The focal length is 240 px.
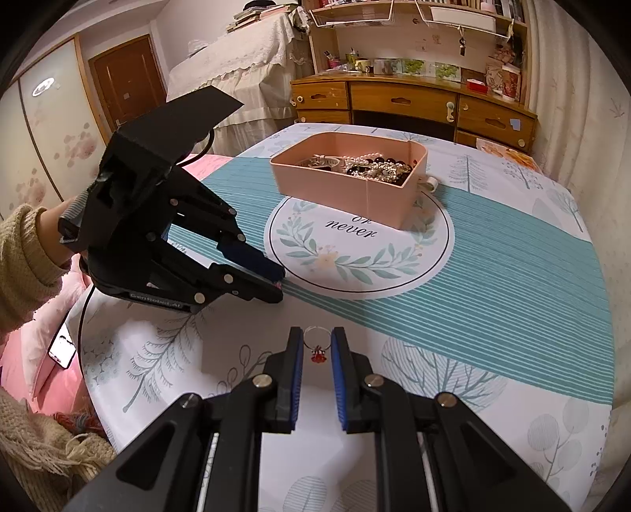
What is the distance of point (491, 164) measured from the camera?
0.31 metres

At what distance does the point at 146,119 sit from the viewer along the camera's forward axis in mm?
64

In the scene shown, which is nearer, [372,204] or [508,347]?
[508,347]

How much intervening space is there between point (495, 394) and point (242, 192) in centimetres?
37.5

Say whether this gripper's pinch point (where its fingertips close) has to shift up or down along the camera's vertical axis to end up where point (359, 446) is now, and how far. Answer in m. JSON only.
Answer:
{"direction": "down", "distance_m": 0.070}

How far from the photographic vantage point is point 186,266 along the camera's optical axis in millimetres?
135

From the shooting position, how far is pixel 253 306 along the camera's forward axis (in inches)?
7.72

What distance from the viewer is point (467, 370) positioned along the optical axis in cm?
13.3

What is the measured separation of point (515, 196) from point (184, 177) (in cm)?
40.3

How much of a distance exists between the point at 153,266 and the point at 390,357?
0.16 metres

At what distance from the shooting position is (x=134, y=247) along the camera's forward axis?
0.11 meters

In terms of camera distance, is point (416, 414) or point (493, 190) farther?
point (493, 190)

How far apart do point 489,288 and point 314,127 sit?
0.50 metres

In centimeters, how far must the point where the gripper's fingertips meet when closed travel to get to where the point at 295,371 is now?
4.6

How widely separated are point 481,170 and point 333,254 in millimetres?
300

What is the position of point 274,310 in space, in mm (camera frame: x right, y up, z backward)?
(-34, -32, -190)

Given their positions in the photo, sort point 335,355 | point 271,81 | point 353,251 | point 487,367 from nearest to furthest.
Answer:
point 335,355
point 487,367
point 353,251
point 271,81

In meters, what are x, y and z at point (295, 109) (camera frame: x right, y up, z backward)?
(-0.126, 0.952, -1.180)

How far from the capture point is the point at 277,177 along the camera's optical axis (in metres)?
0.29

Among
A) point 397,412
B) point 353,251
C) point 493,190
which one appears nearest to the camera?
point 397,412

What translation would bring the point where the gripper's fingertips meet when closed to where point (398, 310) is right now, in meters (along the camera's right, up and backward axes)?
(0.061, 0.007, -0.045)

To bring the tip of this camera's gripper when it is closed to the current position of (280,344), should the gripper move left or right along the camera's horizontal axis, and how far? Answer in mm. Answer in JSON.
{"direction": "left", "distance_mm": 28}

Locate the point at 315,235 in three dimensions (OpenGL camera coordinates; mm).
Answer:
(-1, 36, -241)

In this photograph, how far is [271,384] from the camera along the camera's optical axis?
75mm

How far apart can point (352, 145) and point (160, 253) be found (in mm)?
305

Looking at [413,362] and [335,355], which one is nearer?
[335,355]

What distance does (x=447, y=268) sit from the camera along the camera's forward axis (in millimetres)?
191
